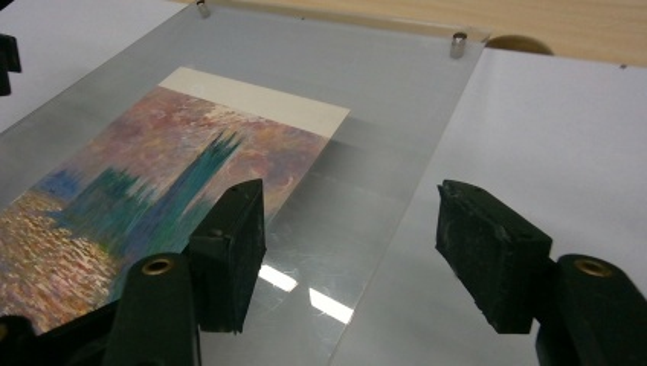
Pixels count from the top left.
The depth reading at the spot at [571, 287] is sixty-one millimetres.
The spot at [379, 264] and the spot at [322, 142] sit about sixty-four millimetres from each other.
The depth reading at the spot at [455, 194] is ninety-one millimetres.
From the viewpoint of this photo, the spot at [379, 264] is one hundred fifty-six millimetres away.
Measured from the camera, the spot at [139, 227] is one hundred forty-three millimetres away.
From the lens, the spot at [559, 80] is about one hundred seventy-six millimetres away.
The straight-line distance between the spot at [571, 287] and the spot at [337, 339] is one hundred six millimetres.
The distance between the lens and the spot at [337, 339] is one hundred forty-five millimetres.
